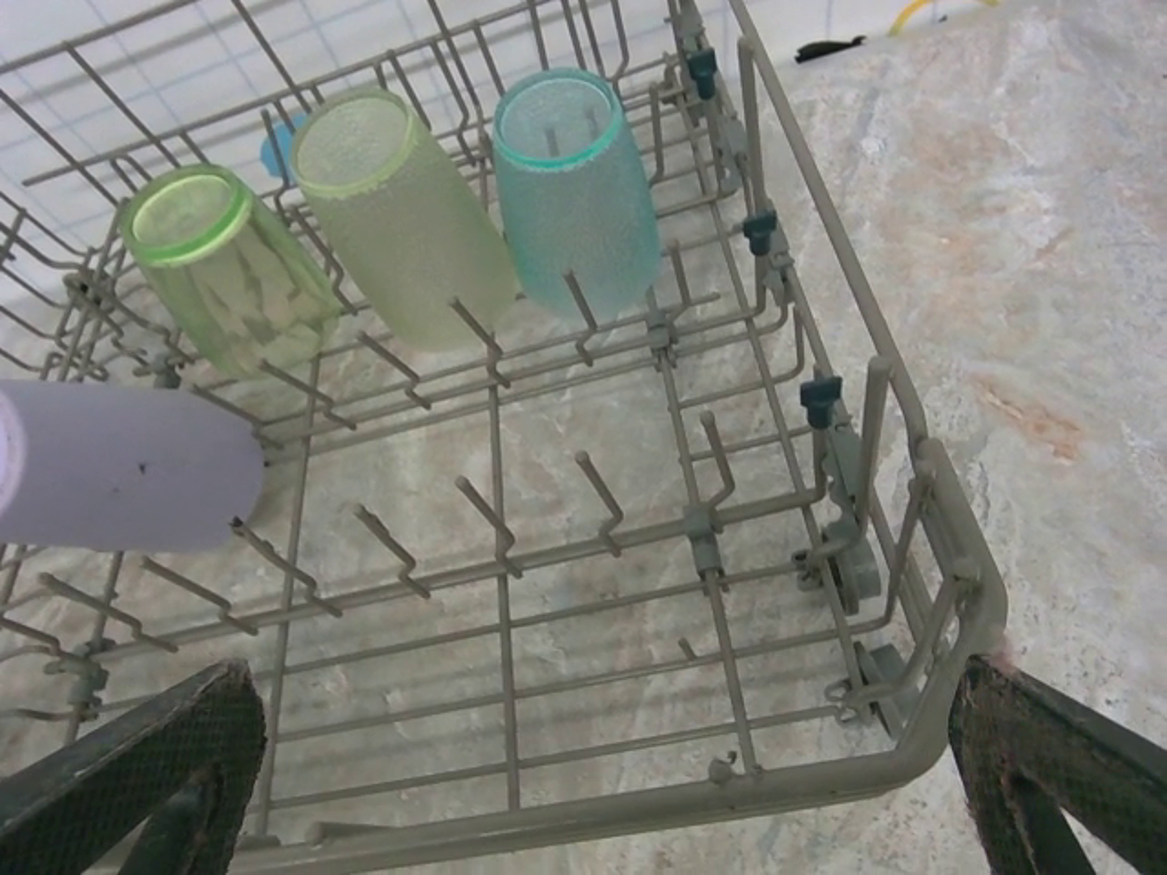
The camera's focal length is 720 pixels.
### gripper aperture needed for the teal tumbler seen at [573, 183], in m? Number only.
0.065

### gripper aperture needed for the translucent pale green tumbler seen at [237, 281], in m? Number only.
0.072

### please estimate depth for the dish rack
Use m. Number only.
0.338

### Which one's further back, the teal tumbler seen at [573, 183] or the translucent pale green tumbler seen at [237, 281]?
translucent pale green tumbler

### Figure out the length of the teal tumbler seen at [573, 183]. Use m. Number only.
0.115

